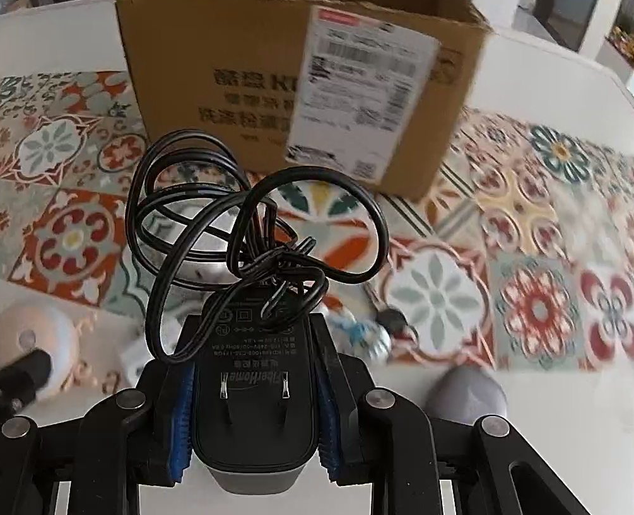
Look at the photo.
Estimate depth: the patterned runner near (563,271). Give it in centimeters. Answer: 28.8 centimeters.
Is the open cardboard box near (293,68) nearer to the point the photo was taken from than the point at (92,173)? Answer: Yes.
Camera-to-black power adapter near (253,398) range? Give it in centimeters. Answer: 8.9 centimeters.
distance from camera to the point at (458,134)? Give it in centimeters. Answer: 36.4 centimeters.
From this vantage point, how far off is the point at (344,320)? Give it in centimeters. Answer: 23.1 centimeters.
